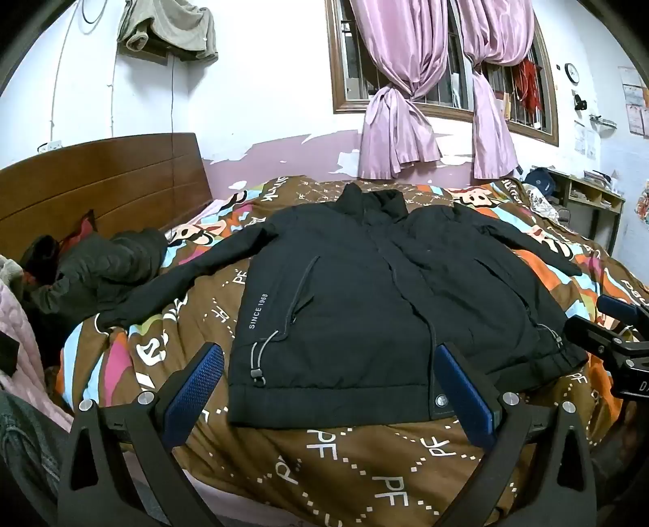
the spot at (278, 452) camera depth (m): 0.18
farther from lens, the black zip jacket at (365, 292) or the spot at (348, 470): black zip jacket at (365, 292)
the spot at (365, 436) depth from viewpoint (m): 0.18
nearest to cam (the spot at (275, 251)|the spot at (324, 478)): spot at (324, 478)
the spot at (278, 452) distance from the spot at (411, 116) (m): 1.55
